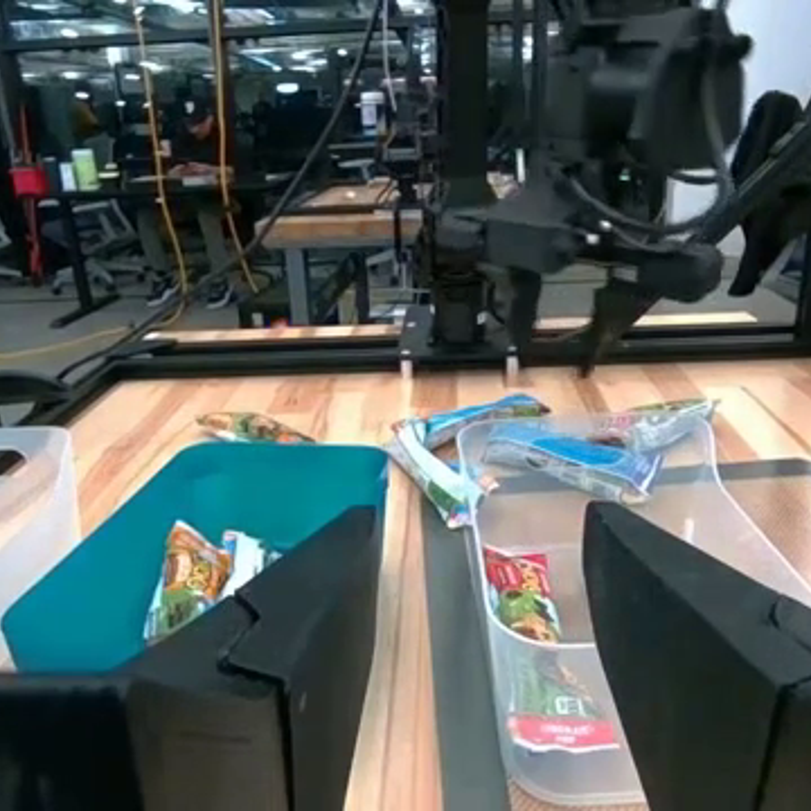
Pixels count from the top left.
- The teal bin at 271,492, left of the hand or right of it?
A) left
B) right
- A)
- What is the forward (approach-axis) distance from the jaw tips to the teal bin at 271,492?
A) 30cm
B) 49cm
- A)
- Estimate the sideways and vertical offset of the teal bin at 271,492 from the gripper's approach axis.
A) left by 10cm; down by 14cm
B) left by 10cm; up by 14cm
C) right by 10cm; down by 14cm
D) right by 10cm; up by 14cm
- A)
